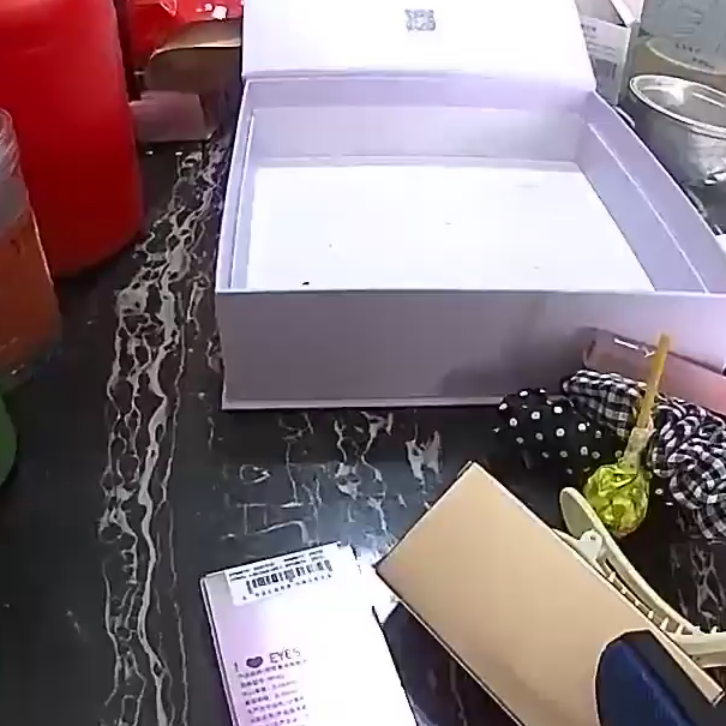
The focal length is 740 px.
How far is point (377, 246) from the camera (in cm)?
36.9
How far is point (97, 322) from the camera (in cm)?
34.3
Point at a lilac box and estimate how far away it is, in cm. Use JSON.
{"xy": [319, 707], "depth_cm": 19.6}
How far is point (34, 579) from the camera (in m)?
0.246
